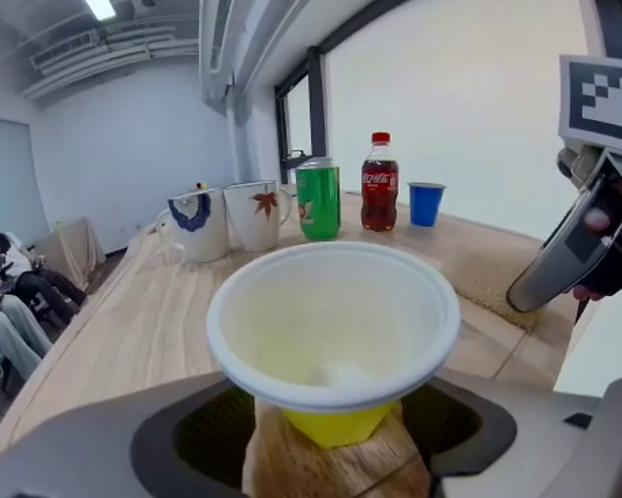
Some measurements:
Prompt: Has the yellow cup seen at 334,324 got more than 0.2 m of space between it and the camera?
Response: no

